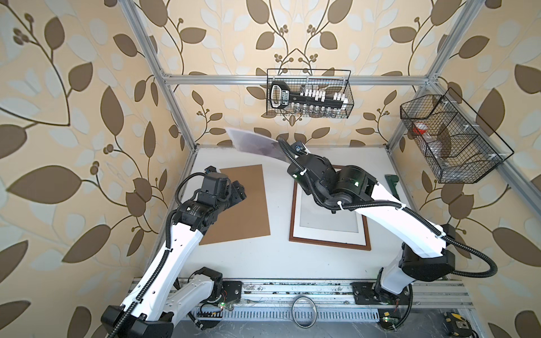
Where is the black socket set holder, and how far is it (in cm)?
(281, 95), 86.2 cm
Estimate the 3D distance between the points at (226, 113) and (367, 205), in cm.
90.4
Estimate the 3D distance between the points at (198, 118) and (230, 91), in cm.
25.8
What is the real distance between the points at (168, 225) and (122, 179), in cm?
40.7
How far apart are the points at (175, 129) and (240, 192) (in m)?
0.669
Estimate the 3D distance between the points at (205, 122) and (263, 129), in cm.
31.8
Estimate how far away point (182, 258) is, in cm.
45.0
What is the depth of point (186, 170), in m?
1.179
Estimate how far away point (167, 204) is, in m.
1.014
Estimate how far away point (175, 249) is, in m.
0.445
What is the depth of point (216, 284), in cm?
66.4
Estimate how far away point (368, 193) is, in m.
0.404
